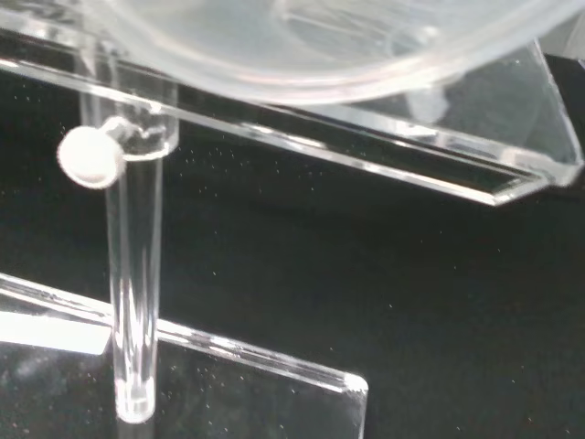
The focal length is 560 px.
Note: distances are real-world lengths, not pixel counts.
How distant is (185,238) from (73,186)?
0.083 m

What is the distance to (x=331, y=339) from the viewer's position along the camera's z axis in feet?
0.972

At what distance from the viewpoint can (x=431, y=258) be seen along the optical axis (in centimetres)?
36.5

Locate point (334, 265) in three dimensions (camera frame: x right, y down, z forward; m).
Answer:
(0.024, 0.028, 0.342)

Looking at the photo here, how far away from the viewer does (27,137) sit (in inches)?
15.09

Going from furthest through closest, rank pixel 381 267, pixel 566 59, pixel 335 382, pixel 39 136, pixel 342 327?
pixel 566 59
pixel 39 136
pixel 381 267
pixel 342 327
pixel 335 382

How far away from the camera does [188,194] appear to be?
0.370 metres

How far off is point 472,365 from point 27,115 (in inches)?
13.37

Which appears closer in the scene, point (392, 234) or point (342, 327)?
point (342, 327)

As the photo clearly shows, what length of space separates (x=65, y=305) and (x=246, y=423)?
0.109m

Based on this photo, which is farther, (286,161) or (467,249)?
(286,161)

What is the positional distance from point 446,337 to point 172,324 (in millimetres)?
150

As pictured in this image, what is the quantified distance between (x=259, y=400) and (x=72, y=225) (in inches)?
6.09

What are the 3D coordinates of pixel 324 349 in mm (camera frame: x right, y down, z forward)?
(15, 67, 290)

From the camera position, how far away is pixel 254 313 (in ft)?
0.984

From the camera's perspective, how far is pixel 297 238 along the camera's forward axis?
355 millimetres

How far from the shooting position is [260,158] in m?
0.419

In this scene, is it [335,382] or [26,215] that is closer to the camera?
[335,382]

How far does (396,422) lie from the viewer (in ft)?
0.870

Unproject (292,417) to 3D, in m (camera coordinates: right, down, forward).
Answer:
(-0.001, 0.090, 0.256)

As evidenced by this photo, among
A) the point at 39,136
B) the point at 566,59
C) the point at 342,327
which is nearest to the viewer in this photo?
the point at 342,327

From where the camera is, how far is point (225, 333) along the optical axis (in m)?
0.286
